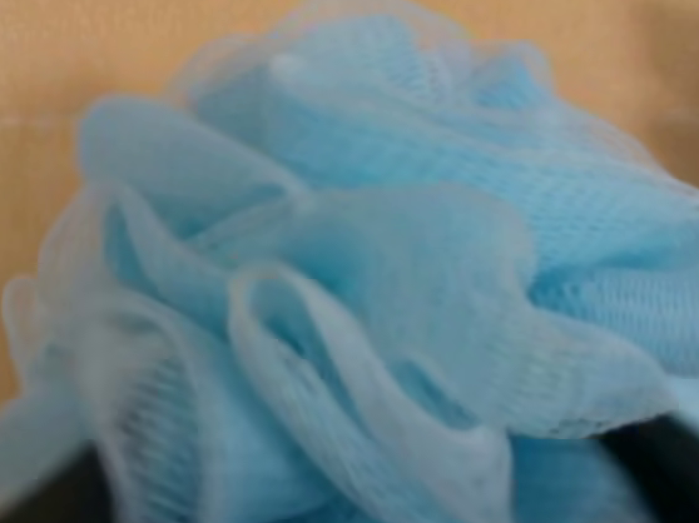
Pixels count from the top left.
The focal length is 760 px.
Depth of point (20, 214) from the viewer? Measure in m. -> 0.201 m.
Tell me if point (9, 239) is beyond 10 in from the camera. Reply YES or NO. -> NO.
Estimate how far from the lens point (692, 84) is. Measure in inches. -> 9.4 in.
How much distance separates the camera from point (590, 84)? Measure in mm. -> 235 mm.
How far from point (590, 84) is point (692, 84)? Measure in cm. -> 3.3 cm.
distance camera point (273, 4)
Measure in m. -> 0.227 m.
